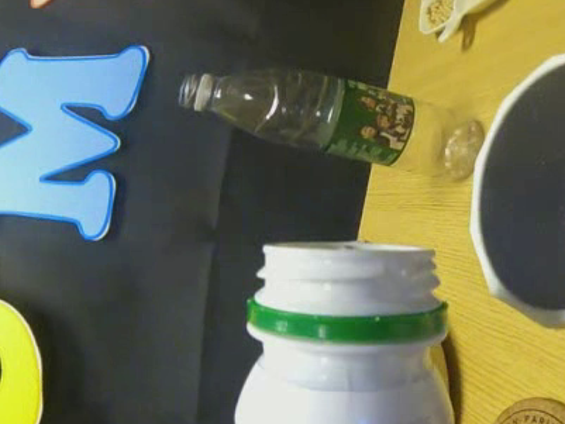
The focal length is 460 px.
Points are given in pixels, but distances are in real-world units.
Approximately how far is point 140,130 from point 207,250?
22.2 cm

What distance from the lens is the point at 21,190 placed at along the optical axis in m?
0.615

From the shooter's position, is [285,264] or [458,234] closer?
[285,264]

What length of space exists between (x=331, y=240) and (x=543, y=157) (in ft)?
1.656

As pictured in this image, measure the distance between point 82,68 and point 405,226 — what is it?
1.800 feet

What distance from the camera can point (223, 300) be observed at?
0.617 m

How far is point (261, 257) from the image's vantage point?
2.056 ft

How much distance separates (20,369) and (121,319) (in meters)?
0.195

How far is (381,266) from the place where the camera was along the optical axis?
8.4 cm

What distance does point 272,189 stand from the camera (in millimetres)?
637

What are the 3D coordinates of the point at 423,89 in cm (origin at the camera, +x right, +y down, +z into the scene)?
(14.8, -16.5, 48.8)

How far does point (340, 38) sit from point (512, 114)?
598 millimetres

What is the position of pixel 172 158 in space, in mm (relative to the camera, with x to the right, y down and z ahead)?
(-152, -91, 632)

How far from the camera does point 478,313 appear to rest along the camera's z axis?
291mm

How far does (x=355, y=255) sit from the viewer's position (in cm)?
8.5

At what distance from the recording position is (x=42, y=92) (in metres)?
0.632

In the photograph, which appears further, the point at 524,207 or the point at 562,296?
the point at 524,207

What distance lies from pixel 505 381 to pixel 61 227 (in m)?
0.594

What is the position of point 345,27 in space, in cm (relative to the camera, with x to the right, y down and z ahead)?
(8.4, -33.9, 67.0)

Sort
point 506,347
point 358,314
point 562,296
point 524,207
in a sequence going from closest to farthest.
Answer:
point 358,314 → point 562,296 → point 524,207 → point 506,347

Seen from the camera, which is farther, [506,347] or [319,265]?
[506,347]

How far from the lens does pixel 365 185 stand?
25.47 inches

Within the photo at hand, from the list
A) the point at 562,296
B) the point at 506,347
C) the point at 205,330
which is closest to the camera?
the point at 562,296
